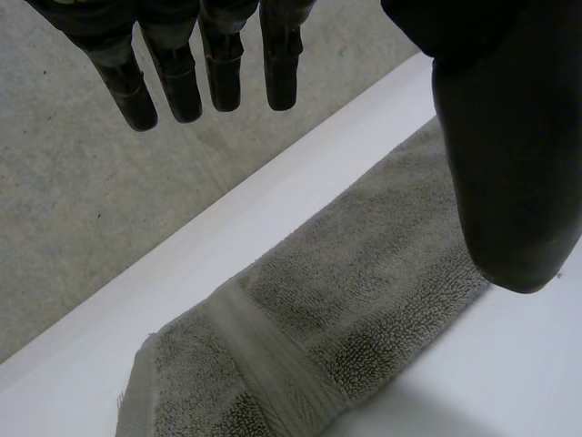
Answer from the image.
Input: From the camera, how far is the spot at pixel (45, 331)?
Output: 0.566 meters
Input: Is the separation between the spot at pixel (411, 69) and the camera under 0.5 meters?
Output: No
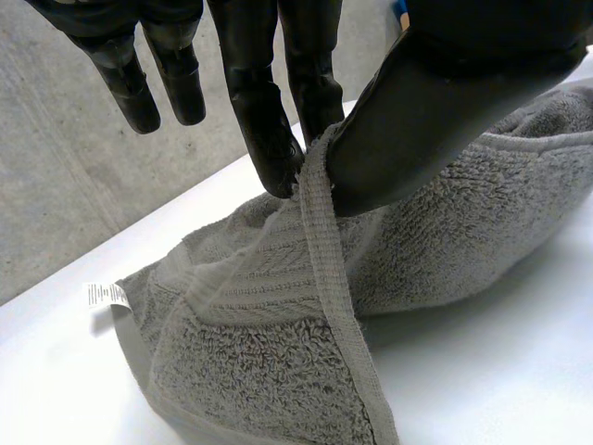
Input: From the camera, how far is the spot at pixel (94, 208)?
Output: 0.627 meters
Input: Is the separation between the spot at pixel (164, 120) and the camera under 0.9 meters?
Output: Yes
